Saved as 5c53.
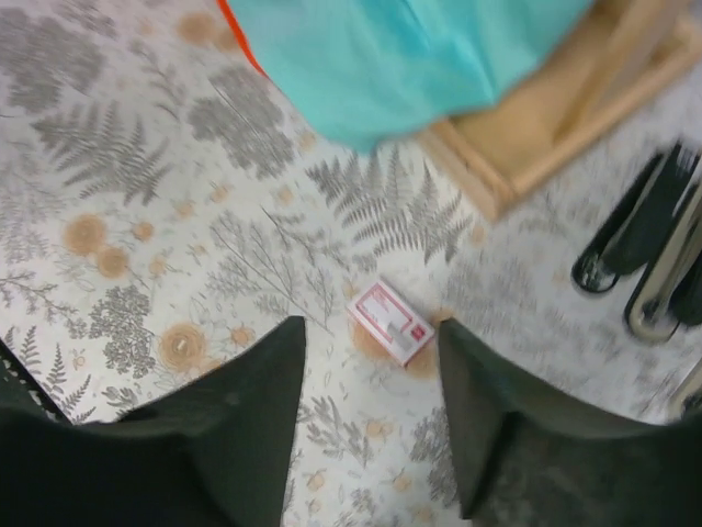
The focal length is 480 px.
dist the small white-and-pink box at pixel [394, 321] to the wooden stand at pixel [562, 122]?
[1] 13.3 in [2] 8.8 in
2
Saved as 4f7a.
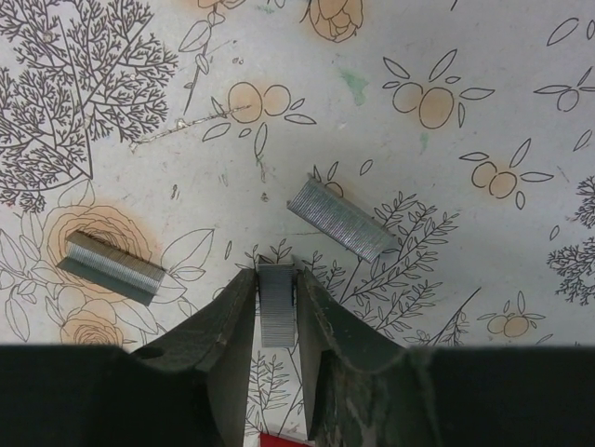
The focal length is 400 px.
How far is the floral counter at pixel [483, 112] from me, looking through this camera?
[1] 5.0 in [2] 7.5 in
1
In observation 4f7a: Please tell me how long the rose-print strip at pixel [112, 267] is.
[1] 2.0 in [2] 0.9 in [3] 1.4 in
3
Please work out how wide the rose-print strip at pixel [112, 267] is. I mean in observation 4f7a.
0.6 in
